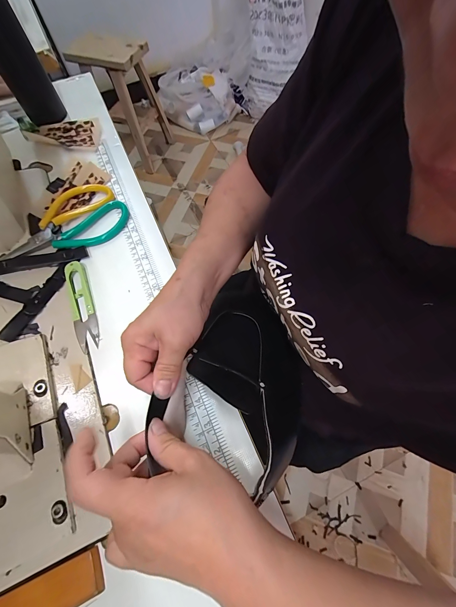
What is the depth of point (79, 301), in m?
0.330
